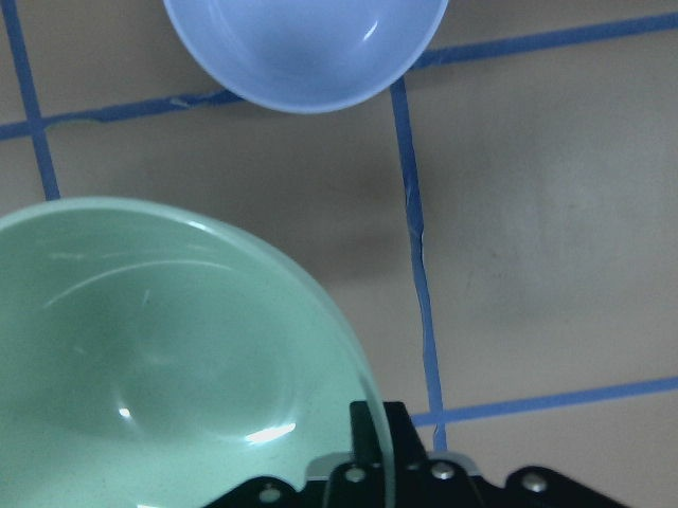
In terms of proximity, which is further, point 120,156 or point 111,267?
point 120,156

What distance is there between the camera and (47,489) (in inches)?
6.95

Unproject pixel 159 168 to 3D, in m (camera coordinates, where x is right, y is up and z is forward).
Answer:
(-0.117, 0.056, 0.316)

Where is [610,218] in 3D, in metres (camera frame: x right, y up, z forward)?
(0.175, 0.024, 0.320)

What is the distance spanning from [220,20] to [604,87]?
240mm

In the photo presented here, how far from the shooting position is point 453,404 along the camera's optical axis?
344 mm

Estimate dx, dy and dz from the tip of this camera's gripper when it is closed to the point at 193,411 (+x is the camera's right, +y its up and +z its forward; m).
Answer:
(-0.070, -0.003, 0.032)

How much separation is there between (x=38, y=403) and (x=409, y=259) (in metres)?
0.222

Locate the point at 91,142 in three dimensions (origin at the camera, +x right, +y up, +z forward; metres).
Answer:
(-0.163, 0.074, 0.320)

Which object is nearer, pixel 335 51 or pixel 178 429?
pixel 178 429

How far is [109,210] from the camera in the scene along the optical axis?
0.158 meters

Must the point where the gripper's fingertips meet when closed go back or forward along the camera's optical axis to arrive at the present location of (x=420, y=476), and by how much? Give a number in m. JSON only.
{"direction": "back", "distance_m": 0.048}

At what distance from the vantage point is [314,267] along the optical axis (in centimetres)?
32.4

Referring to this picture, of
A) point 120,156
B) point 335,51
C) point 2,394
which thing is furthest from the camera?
point 120,156

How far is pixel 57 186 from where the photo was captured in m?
0.325

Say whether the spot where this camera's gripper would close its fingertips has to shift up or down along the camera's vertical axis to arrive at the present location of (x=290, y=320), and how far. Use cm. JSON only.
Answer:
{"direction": "up", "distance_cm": 3.3}

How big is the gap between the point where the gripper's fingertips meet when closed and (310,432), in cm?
3.3

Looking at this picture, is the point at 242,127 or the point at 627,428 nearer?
the point at 242,127

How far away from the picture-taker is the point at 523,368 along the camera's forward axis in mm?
339

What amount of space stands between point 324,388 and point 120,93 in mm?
246

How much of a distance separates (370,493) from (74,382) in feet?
0.438

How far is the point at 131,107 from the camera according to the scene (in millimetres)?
315

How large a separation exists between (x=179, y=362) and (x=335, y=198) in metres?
0.160

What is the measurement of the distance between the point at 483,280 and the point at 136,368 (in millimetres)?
226

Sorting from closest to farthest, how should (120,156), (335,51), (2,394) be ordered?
(2,394) < (335,51) < (120,156)

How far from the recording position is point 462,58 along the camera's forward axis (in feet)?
1.001

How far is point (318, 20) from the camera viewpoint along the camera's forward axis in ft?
0.952
